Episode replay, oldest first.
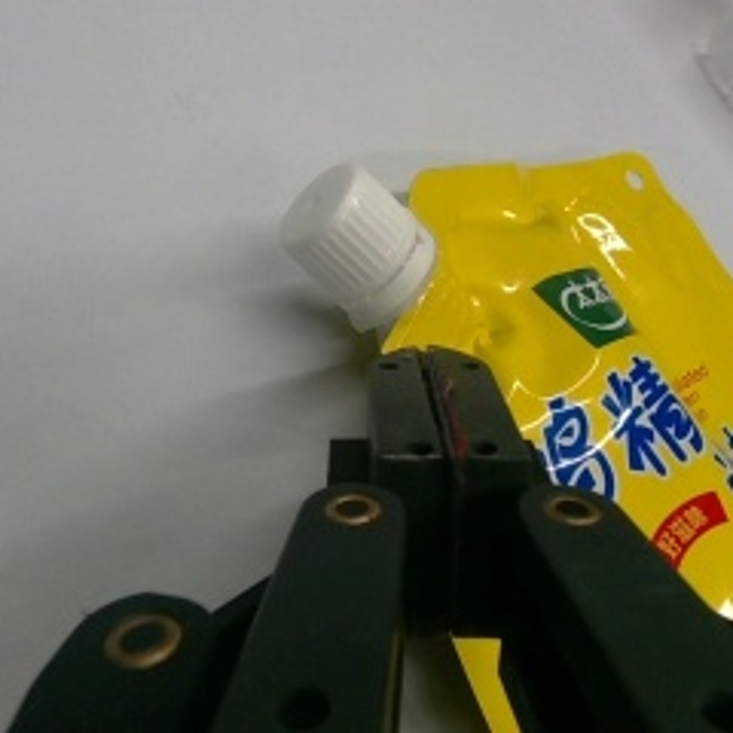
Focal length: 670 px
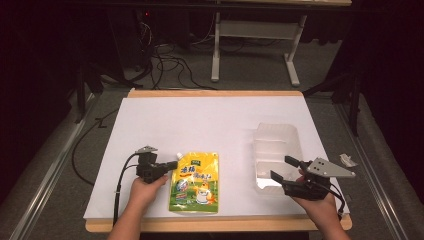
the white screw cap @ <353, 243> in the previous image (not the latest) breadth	2.4 centimeters
